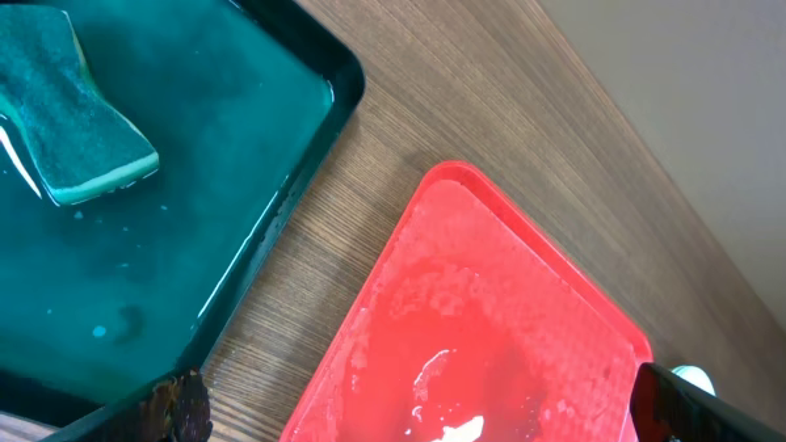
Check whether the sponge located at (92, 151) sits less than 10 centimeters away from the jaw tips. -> No
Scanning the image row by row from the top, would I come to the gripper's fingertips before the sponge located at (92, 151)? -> No
